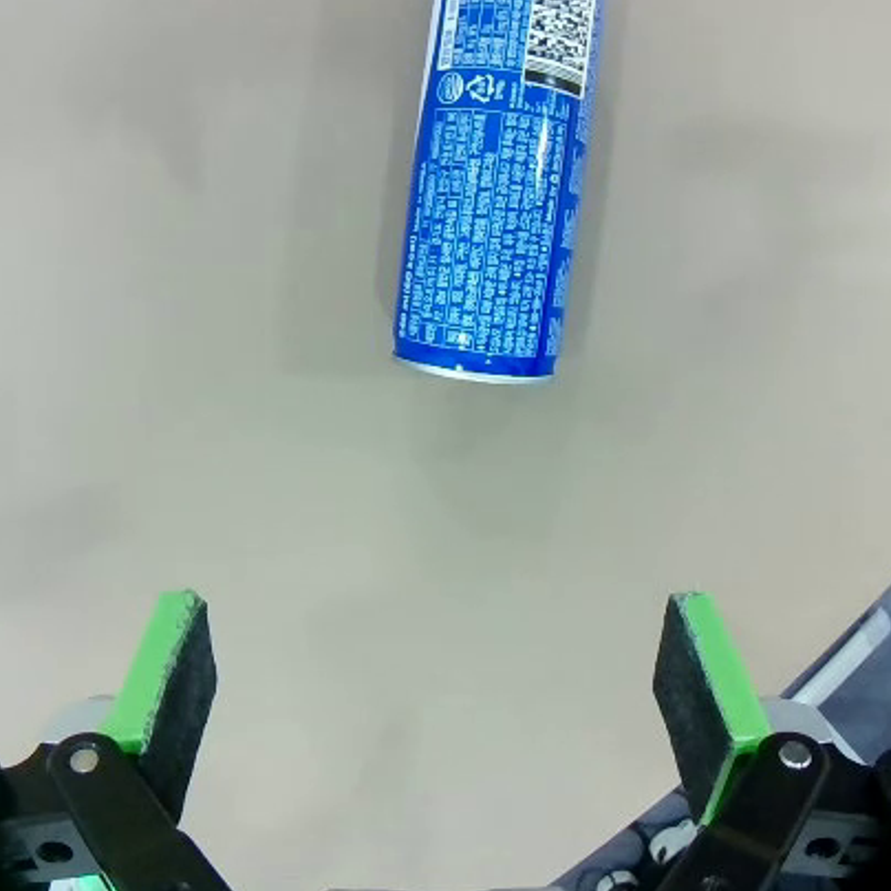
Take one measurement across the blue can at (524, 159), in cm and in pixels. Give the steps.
True size ≈ 5.0 cm
Opposite edges: (417, 145), (583, 167)
Size in pixels = sqrt((583 - 417)^2 + (167 - 145)^2) = 167 px
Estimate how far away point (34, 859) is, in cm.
8.3
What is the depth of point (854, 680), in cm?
138.4
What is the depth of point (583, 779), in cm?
33.3
